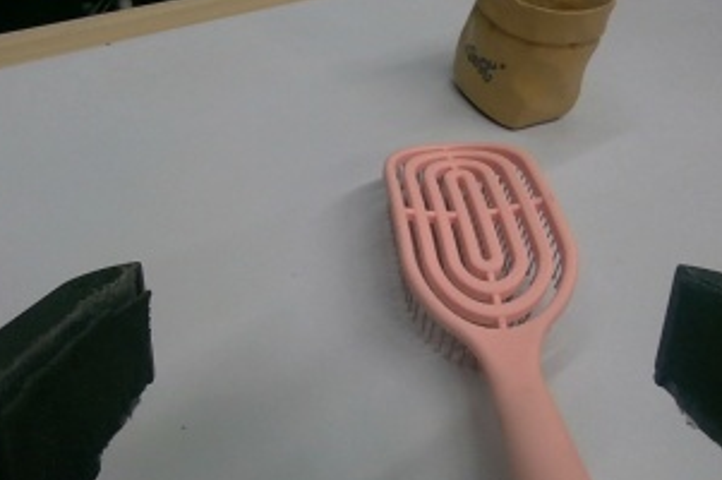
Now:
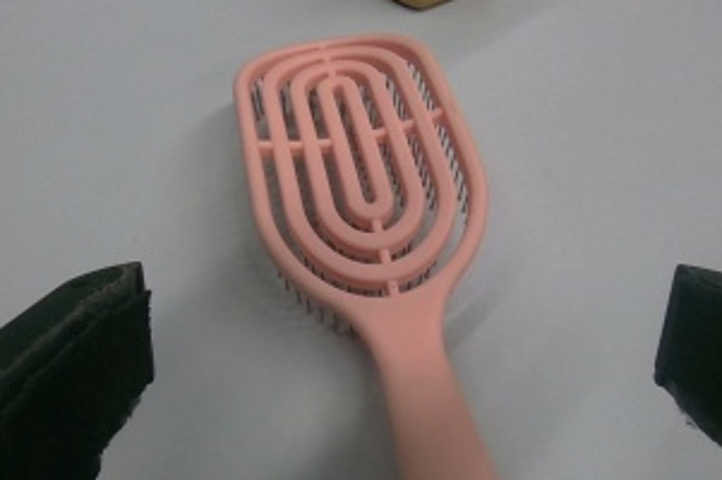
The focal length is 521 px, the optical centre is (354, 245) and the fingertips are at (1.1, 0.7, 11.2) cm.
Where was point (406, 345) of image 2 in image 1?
[513, 365]
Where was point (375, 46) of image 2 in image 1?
[487, 151]
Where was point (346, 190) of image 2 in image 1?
[468, 249]
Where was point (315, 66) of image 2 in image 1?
[442, 161]
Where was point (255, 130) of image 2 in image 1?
[402, 199]
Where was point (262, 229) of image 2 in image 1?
[407, 269]
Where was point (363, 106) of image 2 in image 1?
[480, 192]
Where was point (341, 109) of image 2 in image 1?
[463, 192]
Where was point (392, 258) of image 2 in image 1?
[502, 301]
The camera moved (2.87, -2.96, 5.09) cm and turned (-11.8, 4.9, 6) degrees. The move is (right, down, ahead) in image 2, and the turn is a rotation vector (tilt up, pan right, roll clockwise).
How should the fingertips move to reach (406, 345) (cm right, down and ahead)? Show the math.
In image 1: (513, 365)
Lens distortion: small
Corrected for the turn = (513, 365) rotated by (11.8, -4.9, -6) degrees = (468, 240)
Parallax in y = 240 − 345 = -105 px
Pixels from centre = 240 − 245 = -5 px
Depth = (focal length × move down − pixels from centre × move ahead) ÷ parallax = (521 × (-2.96) − (-5) × 5.09) ÷ (-105) = (-1542.16 − (-25.45)) ÷ (-105) = -1516.71 ÷ (-105) = 14.4 cm
Right of the camera = (x − centre x) × depth ÷ focal length = (406 − 354) × 14.4 ÷ 521 = 1.4 cm
Down from the camera = (y − centre y) × depth ÷ focal length = (345 − 245) × 14.4 ÷ 521 = 2.8 cm
From the fingertips = (right, down, depth) − fingertips = (1.4, 2.8, 14.4) − (1.1, 0.7, 11.2) = (0.3, 2.1, 3.2) cm
If I closed now, would that point be between the fingertips? no
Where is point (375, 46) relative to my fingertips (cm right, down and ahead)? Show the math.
In image 1: (487, 151)
Lens distortion: small
Corrected for the turn = (487, 151) rotated by (11.8, -4.9, -6) degrees = (430, 25)
Parallax in x = 430 − 375 = 55 px
Pixels from centre = 430 − 354 = 76 px
Depth = (focal length × move right − pixels from centre × move ahead) ÷ parallax = (521 × 2.87 − 76 × 5.09) ÷ 55 = (1495.27 − 386.84) ÷ 55 = 1108.43 ÷ 55 = 20.2 cm
Right of the camera = (x − centre x) × depth ÷ focal length = (375 − 354) × 20.2 ÷ 521 = 0.8 cm
Down from the camera = (y − centre y) × depth ÷ focal length = (46 − 245) × 20.2 ÷ 521 = -7.7 cm
From the fingertips = (right, down, depth) − fingertips = (0.8, -7.7, 20.2) − (1.1, 0.7, 11.2) = (-0.3, -8.4, 9.0) cm
If I closed now, would that point be between the fingertips? no
